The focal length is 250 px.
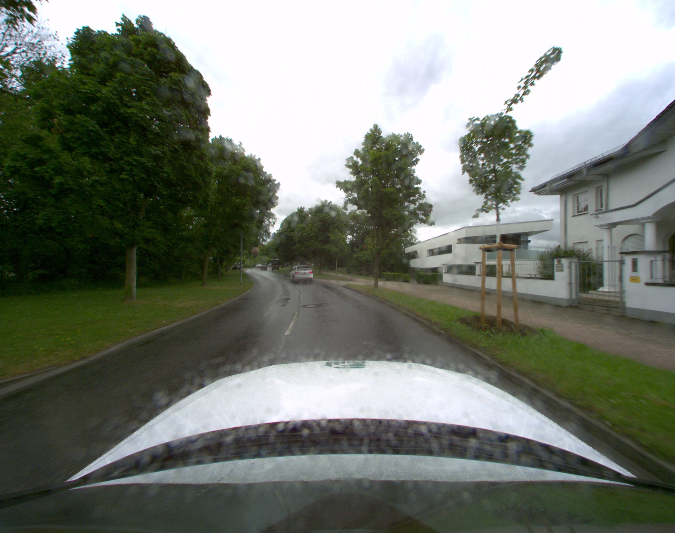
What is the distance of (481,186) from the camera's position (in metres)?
5.39

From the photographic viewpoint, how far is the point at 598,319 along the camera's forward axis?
6649 millimetres

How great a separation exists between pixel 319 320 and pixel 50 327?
622cm

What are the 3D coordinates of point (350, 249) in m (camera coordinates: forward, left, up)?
(61.04, -1.93, 3.73)

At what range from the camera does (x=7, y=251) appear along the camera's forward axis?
10.9 m

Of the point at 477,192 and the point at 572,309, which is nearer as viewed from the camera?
the point at 477,192

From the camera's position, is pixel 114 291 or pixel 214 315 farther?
pixel 114 291

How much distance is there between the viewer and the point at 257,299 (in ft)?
40.8

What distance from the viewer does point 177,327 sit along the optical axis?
6956mm

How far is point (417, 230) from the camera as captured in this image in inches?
614

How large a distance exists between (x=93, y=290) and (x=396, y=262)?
57993 millimetres

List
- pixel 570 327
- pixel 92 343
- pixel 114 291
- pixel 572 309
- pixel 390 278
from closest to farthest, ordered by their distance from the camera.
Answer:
pixel 92 343 → pixel 570 327 → pixel 572 309 → pixel 114 291 → pixel 390 278

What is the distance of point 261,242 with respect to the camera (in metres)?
38.2

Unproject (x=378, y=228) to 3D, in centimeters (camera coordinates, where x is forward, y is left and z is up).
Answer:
(1620, -231, 228)

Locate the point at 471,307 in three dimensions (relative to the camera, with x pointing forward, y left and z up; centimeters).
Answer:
(920, -471, -151)

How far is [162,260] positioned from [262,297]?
1213 centimetres

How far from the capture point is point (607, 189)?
12162mm

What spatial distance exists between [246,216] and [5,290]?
11477 millimetres

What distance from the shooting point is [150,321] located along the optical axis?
696 cm

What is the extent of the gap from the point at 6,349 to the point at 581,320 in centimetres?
1233

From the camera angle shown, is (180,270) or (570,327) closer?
(570,327)

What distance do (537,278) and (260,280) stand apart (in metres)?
24.9

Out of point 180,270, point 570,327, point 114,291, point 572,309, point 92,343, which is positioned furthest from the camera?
point 180,270
